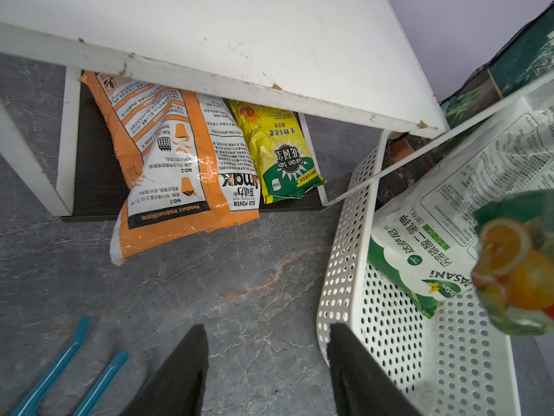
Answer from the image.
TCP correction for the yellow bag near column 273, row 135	10 mm to the right, then 25 mm up
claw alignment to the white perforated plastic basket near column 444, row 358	241 mm to the right, then 231 mm down
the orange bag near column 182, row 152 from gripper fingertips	147 mm
